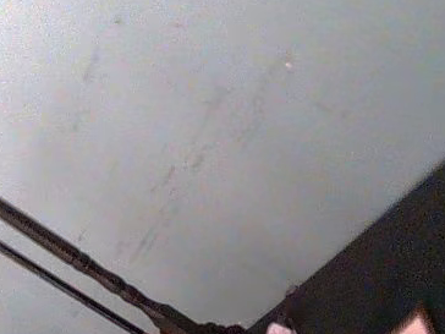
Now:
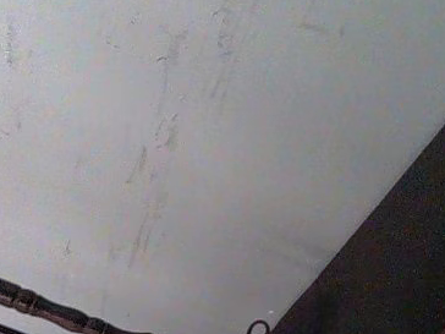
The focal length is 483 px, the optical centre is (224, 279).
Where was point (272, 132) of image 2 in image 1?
[276, 175]
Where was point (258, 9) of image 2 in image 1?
[288, 85]
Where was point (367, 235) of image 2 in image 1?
[333, 268]
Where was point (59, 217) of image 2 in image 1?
[83, 208]
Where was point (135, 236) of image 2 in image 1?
[143, 236]
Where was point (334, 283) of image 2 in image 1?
[301, 302]
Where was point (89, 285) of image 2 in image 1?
hidden
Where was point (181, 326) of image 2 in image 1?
hidden
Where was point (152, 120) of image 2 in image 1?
[186, 146]
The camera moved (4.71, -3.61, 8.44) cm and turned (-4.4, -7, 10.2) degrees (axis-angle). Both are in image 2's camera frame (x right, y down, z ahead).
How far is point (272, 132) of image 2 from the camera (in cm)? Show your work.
Match in image 1: (276, 175)
Lens distortion: small
Corrected for the turn = (276, 175) rotated by (4.4, 7, -10.2) degrees = (315, 120)
Disparity in x = 315 − 272 = 43 px
Pixels from centre = 315 − 224 = 91 px
Depth = (focal length × move right − pixels from centre × move ahead) / disparity = (483 × 4.71 − 91 × 8.44) / 43 = (2274.93 − 768.04) / 43 = 1506.89 / 43 = 35.0 cm
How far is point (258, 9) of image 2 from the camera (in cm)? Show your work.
Match in image 1: (288, 85)
Lens distortion: small
Corrected for the turn = (288, 85) rotated by (4.4, 7, -10.2) degrees = (311, 22)
Disparity in x = 311 − 258 = 53 px
Pixels from centre = 311 − 224 = 87 px
Depth = (focal length × move right − pixels from centre × move ahead) / disparity = (483 × 4.71 − 87 × 8.44) / 53 = (2274.93 − 734.28) / 53 = 1540.65 / 53 = 29.1 cm
